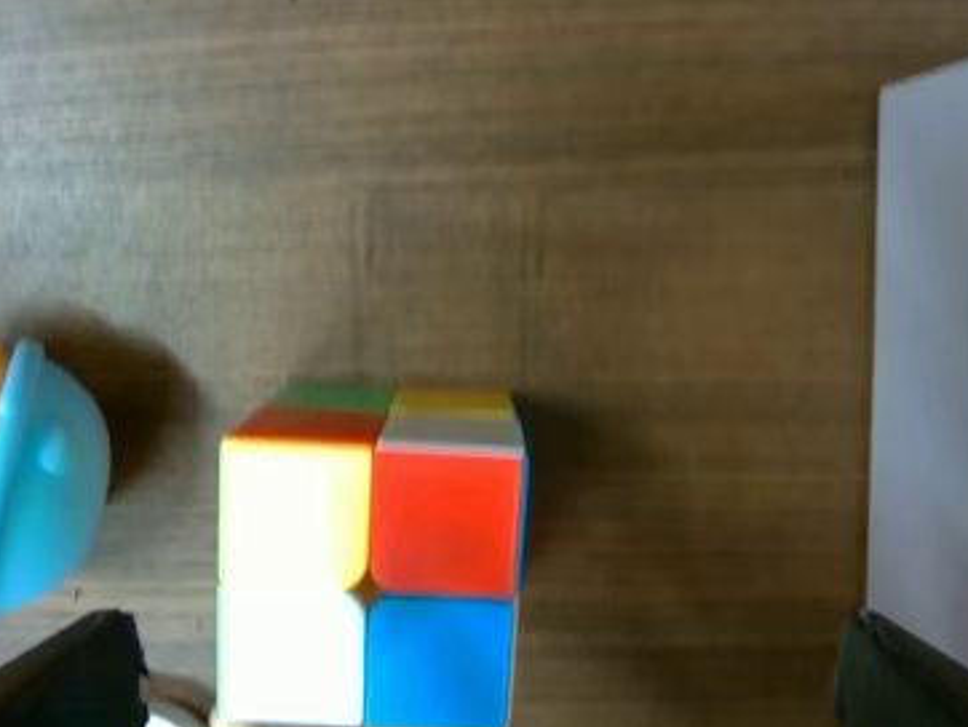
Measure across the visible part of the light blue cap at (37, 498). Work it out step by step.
True span ≈ 4.4 cm
Edges: (7, 610), (71, 378)
Span in the image = √((71 − 7)² + (610 − 378)²) = 241 px
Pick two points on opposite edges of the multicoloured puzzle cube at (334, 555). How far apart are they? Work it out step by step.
True span ≈ 5.0 cm
Edges: (221, 551), (521, 564)
Span in the image = √((521 − 221)² + (564 − 551)²) = 300 px
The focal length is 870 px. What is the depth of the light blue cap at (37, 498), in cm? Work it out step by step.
Depth = focal length × true span ÷ span in the image = 870 × 4.4 ÷ 241 = 15.9 cm
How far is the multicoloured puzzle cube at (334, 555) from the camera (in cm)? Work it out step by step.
Depth = focal length × true span ÷ span in the image = 870 × 5.0 ÷ 300 = 14.5 cm
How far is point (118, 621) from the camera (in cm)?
9.0
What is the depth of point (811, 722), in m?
0.20
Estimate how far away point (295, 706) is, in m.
0.15
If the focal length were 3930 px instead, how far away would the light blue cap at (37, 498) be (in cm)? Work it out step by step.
Depth = focal length × true span ÷ span in the image = 3930 × 4.4 ÷ 241 = 71.8 cm
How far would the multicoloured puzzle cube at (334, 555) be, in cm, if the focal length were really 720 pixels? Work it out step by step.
Depth = focal length × true span ÷ span in the image = 720 × 5.0 ÷ 300 = 12.0 cm
